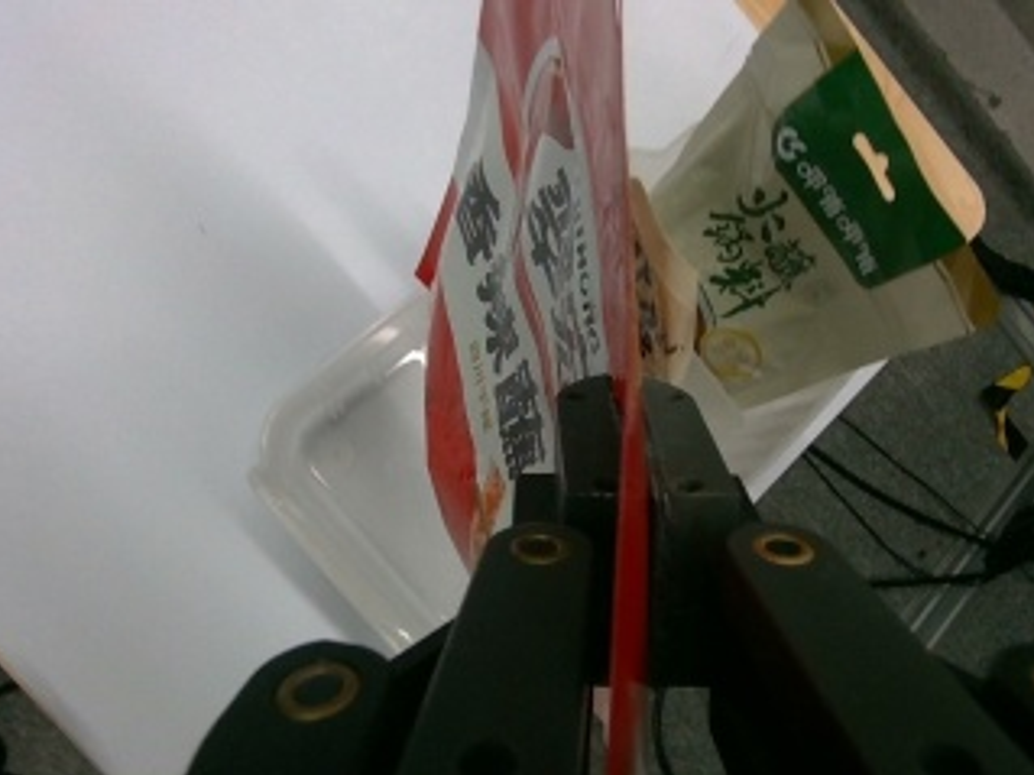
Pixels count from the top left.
Measured along its longest side, the green label near [889, 235] is about 7 centimetres.
